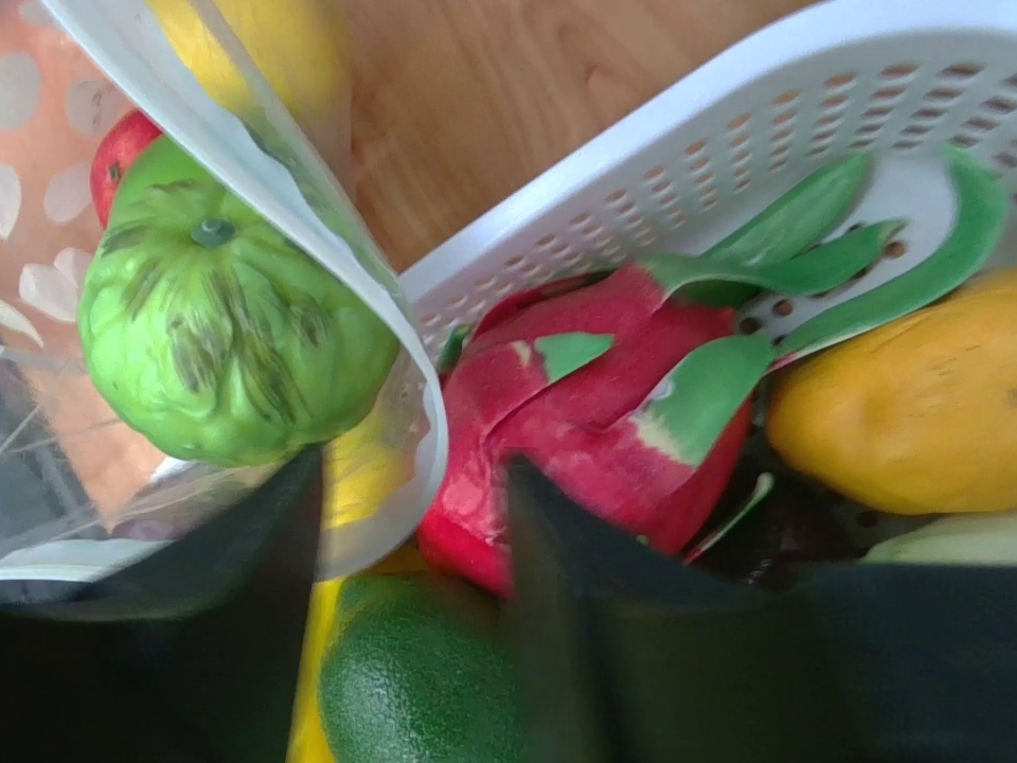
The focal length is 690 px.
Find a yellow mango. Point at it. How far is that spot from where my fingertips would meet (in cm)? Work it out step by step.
Where the fingertips would meet: pixel (410, 458), depth: about 14.9 cm
Yellow mango: pixel (956, 397), depth: about 15.8 cm
Ahead = object depth - fingertip depth = 15.8 - 14.9 = 0.9 cm
Right of the fingertips: about 12.8 cm
Down from the fingertips: about -1.3 cm
Straight-line distance = sqrt(ahead^2 + right^2 + down^2) = sqrt(0.9^2 + 12.8^2 + (-1.3)^2) = 12.9 cm
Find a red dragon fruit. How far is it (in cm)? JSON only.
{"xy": [589, 397], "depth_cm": 17.7}
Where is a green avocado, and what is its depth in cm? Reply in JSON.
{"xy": [413, 682], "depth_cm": 17.8}
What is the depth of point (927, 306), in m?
0.173
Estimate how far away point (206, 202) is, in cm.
15.7
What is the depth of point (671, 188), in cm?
19.7
